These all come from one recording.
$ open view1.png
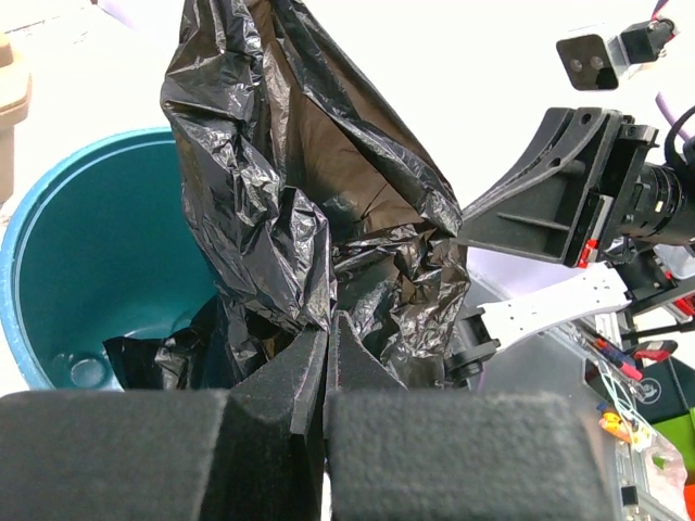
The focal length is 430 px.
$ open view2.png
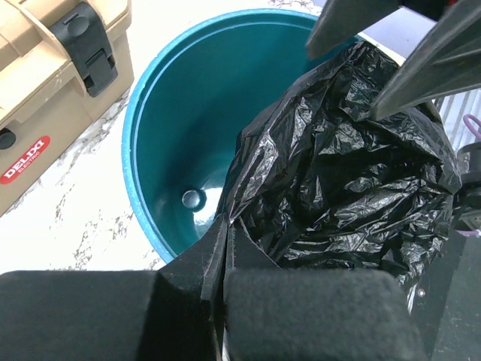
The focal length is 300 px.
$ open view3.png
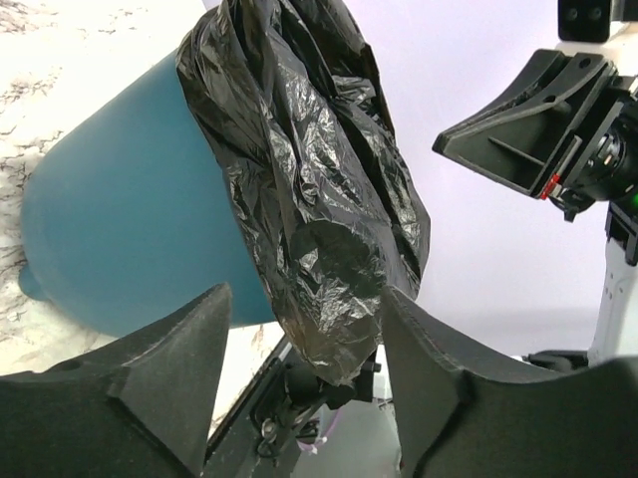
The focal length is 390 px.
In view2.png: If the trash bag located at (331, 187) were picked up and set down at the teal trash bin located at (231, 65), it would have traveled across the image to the left.
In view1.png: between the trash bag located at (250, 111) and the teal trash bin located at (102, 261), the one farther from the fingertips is the teal trash bin.
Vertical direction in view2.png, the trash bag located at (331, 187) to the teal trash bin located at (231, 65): up.
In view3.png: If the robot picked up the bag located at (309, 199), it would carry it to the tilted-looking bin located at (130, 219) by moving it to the left in the frame.
